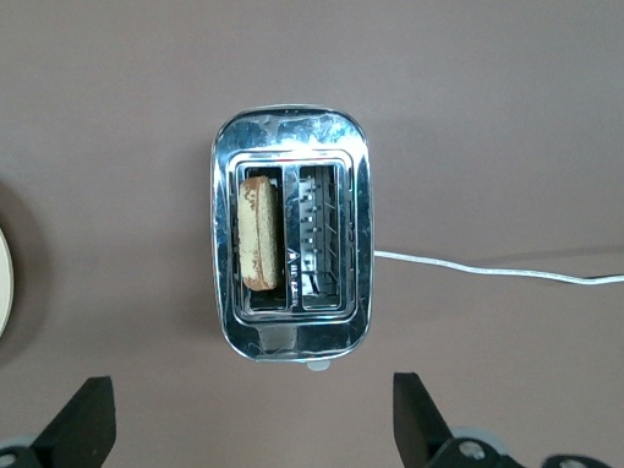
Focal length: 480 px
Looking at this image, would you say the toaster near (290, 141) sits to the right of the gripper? yep
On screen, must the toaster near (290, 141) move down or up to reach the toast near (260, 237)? down
